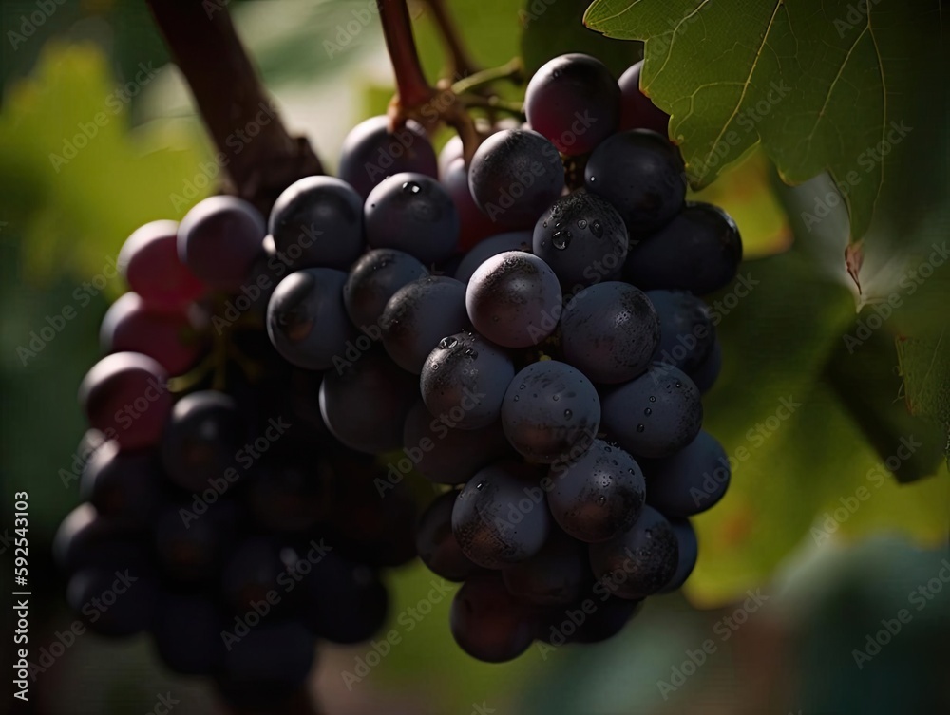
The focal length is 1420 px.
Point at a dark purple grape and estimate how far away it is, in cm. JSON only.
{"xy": [688, 253], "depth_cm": 23.2}
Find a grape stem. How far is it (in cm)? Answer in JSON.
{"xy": [490, 76], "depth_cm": 26.9}
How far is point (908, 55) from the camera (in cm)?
23.2
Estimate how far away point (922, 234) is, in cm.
23.7
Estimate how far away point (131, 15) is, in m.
0.364
